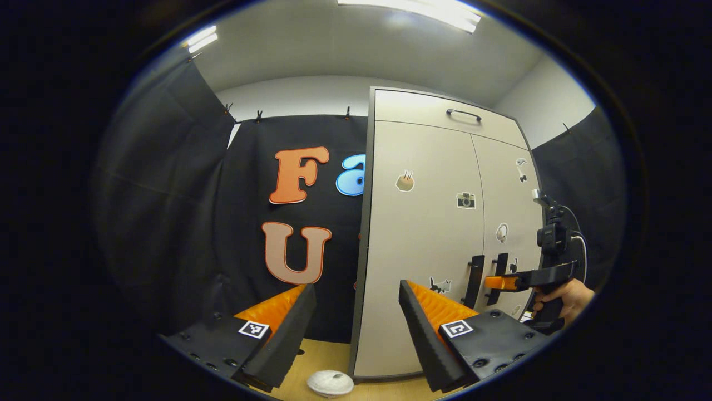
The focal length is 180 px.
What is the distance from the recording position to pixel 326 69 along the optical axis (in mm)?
1523

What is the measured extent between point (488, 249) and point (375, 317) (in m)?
0.29

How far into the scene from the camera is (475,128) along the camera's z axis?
0.36 meters

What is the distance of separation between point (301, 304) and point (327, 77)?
2305mm

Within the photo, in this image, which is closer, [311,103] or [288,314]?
[288,314]

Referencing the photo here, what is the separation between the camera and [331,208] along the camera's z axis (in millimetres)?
772

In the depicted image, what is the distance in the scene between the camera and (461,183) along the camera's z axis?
13.25 inches

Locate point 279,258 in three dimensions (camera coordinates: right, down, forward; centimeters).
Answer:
(-34.5, 28.4, 72.5)

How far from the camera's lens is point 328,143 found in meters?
0.84

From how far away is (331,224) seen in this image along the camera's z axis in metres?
0.76

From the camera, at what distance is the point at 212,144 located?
2.031ft

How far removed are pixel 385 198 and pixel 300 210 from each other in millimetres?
524

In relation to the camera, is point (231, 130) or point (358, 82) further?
point (358, 82)

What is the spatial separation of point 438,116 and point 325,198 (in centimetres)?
58.6

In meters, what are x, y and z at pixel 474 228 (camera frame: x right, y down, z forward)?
(0.251, 0.059, 0.312)

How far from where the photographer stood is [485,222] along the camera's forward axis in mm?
310

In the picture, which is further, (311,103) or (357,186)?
(311,103)
